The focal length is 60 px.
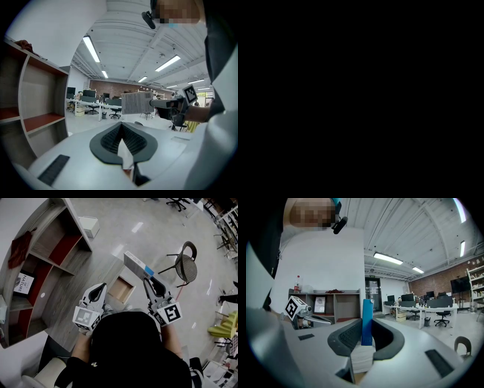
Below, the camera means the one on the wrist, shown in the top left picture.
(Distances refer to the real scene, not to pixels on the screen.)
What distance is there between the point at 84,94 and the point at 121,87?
3152 millimetres

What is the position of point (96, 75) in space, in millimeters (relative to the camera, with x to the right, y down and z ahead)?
(-2131, -1704, 4681)

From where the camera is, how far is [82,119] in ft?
6.989

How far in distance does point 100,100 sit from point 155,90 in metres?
4.851

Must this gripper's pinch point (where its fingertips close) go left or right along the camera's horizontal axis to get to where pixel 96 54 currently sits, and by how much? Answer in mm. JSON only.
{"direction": "left", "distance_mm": 797}

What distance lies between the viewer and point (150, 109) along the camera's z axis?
21.3cm

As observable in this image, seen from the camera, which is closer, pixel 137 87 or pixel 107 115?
pixel 107 115

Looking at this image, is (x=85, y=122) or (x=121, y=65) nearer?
(x=85, y=122)

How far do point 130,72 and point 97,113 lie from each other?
138.55 inches

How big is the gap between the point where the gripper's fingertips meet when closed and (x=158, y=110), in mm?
199

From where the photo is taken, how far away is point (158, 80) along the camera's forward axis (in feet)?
14.065

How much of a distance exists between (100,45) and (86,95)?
7.206ft

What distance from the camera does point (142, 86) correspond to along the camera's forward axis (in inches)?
193.18

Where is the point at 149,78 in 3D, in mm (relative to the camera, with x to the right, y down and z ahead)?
(2535, -1364, 4369)

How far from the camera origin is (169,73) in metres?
2.680

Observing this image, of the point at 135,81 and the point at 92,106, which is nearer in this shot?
the point at 92,106

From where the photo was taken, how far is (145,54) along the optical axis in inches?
65.99

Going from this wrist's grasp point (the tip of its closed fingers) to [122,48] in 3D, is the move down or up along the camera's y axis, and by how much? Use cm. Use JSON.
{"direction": "up", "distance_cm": 182.0}

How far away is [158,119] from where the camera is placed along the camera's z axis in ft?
10.231

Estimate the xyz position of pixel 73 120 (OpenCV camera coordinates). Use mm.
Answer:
(-1907, 1081, 1818)

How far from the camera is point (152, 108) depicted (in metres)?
0.212

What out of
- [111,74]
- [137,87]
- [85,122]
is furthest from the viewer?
[137,87]

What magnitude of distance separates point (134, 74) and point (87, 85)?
4.250m

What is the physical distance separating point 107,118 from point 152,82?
14.900ft

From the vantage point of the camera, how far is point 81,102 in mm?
2257

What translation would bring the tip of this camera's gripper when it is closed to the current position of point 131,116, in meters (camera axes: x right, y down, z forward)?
(0.767, 1.378, 3.363)

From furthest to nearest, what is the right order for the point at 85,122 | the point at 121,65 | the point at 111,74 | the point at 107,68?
the point at 111,74
the point at 107,68
the point at 121,65
the point at 85,122
